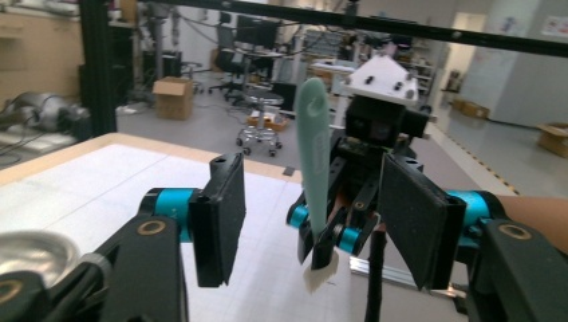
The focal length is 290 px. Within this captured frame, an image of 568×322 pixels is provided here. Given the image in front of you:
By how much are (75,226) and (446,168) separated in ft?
10.086

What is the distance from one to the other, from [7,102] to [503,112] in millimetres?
5992

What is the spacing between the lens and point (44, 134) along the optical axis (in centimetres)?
208.3

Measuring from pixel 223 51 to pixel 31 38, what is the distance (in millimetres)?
1919

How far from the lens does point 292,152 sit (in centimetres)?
252.8

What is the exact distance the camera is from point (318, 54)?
3808 millimetres

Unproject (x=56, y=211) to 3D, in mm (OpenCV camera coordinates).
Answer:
(-305, 68, 387)

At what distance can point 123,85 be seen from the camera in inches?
127.89

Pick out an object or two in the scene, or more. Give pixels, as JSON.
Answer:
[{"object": "handle", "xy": [312, 134]}]

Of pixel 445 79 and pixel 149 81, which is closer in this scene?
pixel 149 81

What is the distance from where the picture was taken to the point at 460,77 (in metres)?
4.961

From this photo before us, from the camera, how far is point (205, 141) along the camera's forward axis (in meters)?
2.483

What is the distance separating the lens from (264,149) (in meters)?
2.498

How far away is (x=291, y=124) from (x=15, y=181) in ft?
9.626

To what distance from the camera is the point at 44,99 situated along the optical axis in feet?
6.884

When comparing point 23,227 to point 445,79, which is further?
point 445,79

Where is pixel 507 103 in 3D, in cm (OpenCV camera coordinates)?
(344.2, -87.8, 445.3)

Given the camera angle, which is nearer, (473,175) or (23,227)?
(23,227)
